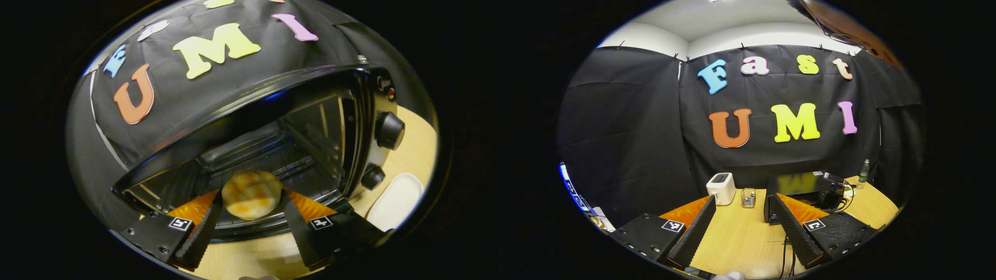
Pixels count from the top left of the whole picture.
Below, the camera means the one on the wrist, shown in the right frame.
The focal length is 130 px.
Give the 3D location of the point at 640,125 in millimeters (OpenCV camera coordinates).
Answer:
(-620, -107, 532)

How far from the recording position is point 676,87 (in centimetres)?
77.9

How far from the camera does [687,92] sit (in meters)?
0.86

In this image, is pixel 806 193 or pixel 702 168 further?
pixel 702 168

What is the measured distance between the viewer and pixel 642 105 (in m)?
0.54

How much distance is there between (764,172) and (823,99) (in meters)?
0.77

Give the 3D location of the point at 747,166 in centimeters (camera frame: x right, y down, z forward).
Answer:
(1.3, 19.8, 84.0)

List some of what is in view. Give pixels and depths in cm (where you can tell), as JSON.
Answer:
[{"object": "small glass jar", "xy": [748, 197]}, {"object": "oven", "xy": [794, 183], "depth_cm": 49.0}, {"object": "wooden table", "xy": [739, 241]}, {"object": "white toaster", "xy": [720, 188], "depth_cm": 58.0}, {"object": "green bottle", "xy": [864, 171]}]

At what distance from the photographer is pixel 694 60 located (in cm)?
88.0

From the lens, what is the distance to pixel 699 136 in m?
0.87

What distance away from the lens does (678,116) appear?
79.8 centimetres

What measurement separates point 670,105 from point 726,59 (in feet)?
2.17

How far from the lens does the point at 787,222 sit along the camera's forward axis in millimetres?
86

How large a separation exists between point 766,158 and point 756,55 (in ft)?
3.25

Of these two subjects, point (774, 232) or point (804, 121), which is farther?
point (804, 121)

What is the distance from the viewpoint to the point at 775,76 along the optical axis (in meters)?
0.82

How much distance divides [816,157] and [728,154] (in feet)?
2.07

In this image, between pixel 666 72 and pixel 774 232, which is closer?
pixel 774 232
